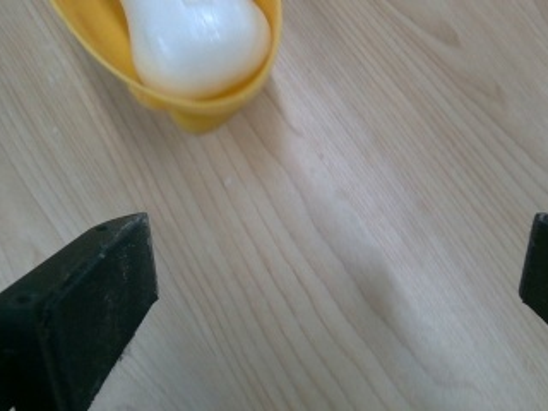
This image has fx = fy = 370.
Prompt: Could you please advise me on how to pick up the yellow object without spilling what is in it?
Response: Please grip it gently by its sides and keep it level so that the item inside doesn't slide out.

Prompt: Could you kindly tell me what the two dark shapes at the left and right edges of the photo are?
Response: They appear to be the black fingers of the gripper.

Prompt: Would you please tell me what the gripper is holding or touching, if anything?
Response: The gripper doesn't appear to be holding anything, as the space between its fingers is empty.

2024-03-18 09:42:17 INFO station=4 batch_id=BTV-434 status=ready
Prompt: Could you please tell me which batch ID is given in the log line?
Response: BTV-434

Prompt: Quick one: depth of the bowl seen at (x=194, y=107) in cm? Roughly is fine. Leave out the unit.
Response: 13

